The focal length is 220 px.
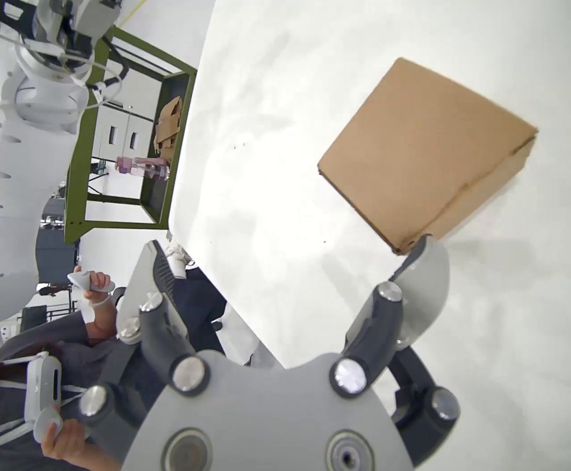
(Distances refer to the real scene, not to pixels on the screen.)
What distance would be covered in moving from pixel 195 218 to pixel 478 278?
43.3 centimetres

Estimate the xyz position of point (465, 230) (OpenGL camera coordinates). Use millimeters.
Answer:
(139, 3, -163)

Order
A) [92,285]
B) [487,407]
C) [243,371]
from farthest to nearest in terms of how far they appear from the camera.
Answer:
1. [92,285]
2. [487,407]
3. [243,371]

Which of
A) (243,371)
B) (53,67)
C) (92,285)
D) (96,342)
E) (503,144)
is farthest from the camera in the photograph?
(96,342)

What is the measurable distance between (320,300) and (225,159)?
0.275 meters

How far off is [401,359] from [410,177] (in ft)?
0.297

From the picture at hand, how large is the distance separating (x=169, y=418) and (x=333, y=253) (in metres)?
0.208

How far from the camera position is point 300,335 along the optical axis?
272 millimetres

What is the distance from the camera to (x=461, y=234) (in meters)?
0.164

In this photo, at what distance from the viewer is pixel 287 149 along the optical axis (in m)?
0.274

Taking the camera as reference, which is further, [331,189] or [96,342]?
[96,342]

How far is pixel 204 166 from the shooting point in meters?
0.403

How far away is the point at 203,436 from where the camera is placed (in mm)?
47

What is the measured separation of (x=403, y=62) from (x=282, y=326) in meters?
0.293

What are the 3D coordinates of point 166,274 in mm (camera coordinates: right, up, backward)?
(-57, -18, -100)

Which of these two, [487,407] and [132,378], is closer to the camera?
[132,378]

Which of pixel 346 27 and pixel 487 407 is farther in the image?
pixel 346 27

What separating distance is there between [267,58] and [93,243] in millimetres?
4233

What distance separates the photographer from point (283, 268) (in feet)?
0.944

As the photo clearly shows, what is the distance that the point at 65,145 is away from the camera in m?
0.287

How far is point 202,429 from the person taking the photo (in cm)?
4.8

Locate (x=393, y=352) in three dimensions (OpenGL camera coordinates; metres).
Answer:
(0.034, -0.037, -0.068)

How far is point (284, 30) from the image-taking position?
0.876 feet
